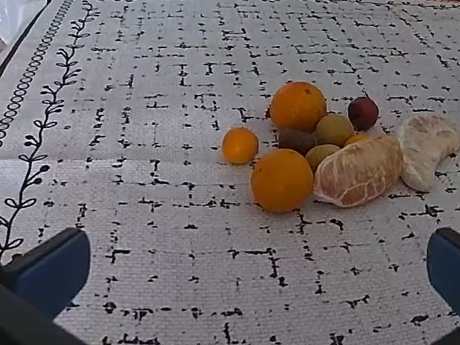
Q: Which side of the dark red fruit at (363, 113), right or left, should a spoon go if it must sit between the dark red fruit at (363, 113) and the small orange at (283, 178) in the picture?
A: Left
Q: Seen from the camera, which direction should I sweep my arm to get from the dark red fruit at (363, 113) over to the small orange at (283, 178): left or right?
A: Left
